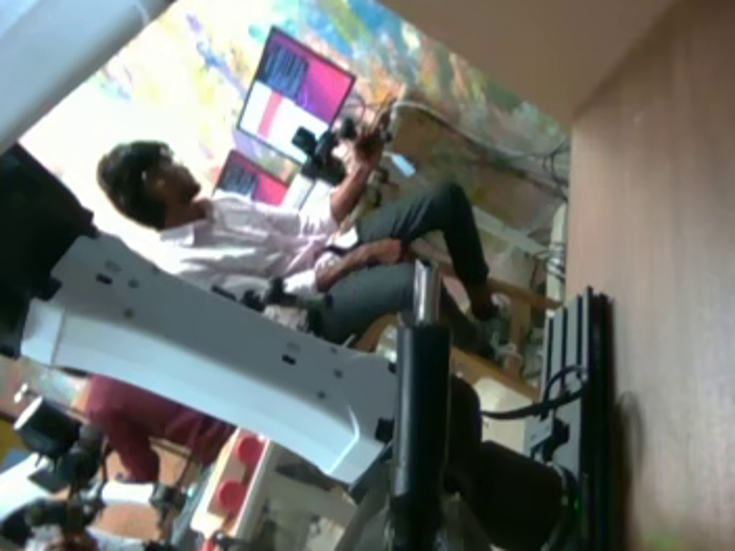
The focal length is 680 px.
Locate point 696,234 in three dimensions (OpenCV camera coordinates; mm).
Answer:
(242, -30, 479)

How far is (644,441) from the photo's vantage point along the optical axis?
42.9 centimetres

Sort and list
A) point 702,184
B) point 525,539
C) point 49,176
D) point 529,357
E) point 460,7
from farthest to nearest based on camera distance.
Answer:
1. point 529,357
2. point 460,7
3. point 702,184
4. point 525,539
5. point 49,176

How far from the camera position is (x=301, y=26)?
8.407 ft

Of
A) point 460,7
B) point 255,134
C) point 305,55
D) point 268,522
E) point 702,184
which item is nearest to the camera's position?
point 702,184

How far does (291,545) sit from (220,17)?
194.6 centimetres

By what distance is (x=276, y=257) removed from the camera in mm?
1845

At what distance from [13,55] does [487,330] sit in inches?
70.93

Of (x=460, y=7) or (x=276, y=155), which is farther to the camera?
(x=276, y=155)

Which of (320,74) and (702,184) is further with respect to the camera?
(320,74)

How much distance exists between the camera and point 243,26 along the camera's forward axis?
2.594 m

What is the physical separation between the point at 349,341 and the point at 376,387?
133.0 cm

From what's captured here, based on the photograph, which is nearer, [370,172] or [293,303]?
[293,303]

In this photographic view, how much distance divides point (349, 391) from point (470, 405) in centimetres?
7.9

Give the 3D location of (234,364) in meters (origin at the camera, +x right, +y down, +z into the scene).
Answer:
(-0.070, 0.048, 0.371)

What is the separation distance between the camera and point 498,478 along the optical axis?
1.346 ft

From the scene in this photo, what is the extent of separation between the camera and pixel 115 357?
1.210ft

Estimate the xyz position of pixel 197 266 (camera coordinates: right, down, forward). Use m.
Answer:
(-0.420, -0.023, 1.736)

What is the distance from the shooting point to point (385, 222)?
6.030 ft

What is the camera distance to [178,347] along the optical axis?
0.363 metres

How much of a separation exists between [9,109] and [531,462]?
1.132ft

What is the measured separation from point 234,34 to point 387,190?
3.073 ft

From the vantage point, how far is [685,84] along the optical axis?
59.5cm
